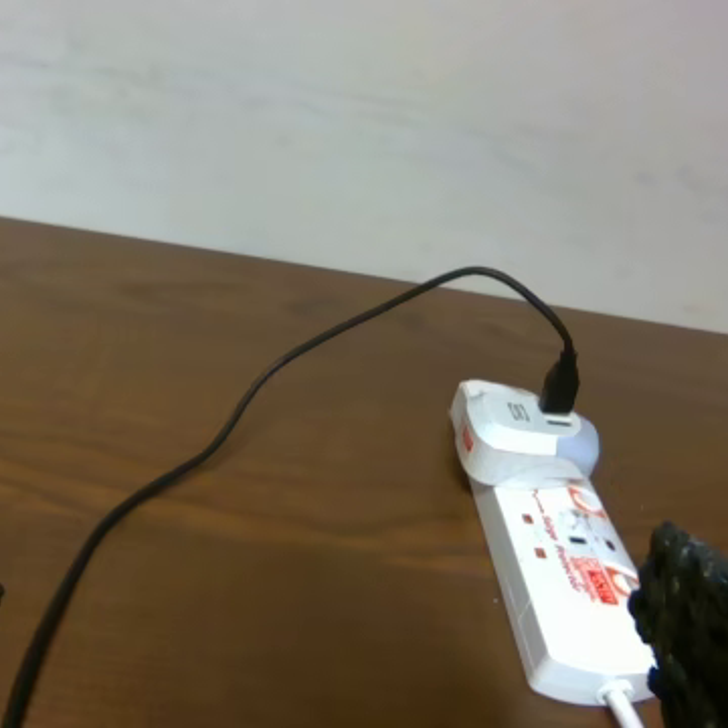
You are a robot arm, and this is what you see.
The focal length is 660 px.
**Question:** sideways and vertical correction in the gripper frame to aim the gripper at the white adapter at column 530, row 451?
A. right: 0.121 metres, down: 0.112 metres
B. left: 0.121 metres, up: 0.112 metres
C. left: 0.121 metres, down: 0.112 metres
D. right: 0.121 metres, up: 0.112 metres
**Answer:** A. right: 0.121 metres, down: 0.112 metres

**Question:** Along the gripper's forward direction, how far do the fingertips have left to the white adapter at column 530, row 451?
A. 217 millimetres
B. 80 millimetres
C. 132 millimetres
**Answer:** A. 217 millimetres

